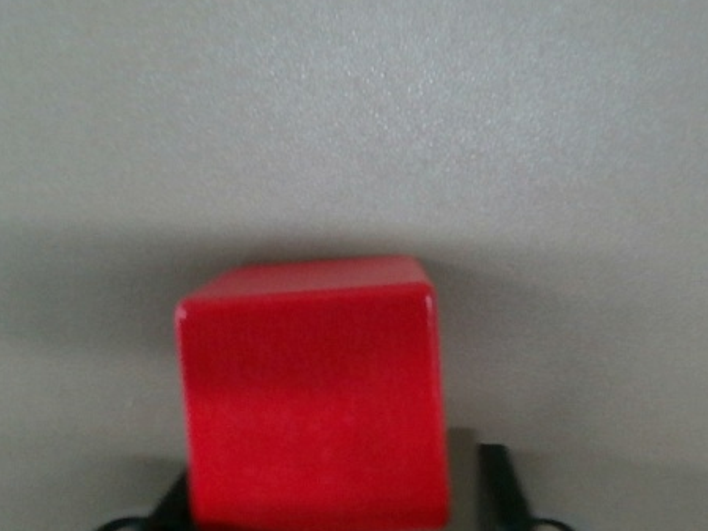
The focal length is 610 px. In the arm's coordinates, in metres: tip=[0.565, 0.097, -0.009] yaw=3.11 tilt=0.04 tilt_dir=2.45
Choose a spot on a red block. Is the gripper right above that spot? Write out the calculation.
Red block: at (313, 401)
Going straight down, the gripper lands at: (354, 472)
Gap right in the picture ≈ -0.005 m
Gap up in the picture ≈ 0.039 m
Picture right, in the arm's axes = (cos(yaw), sin(yaw)) = (cos(3.11), sin(3.11)) = (-1.000, 0.032)
Picture up, in the arm's axes = (-sin(yaw), cos(yaw)) = (-0.032, -1.000)
Move = gap right × picture right + gap up × picture up = -0.005 × (-1.000, 0.032) + 0.039 × (-0.032, -1.000) = (0.004, -0.039) m
New position = tip + move = (0.565, 0.097) + (0.004, -0.039) = (0.569, 0.058) m
Distance to move = √(0.004² + (-0.039)²) = 0.039 m
Lined up (within 0.02 m)? 0.039 ≥ 0.02, so no
